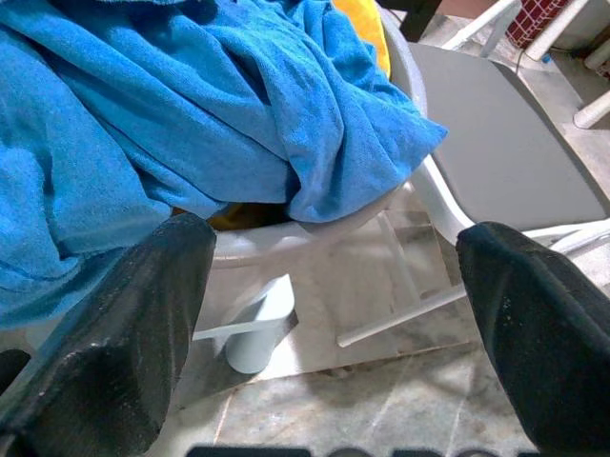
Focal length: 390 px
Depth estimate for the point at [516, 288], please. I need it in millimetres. 76 mm
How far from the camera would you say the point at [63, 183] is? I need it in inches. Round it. 5 in
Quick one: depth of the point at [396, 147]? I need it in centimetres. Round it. 20 cm
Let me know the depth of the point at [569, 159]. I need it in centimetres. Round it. 67 cm
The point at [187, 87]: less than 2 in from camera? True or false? false
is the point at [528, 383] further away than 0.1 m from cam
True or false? false
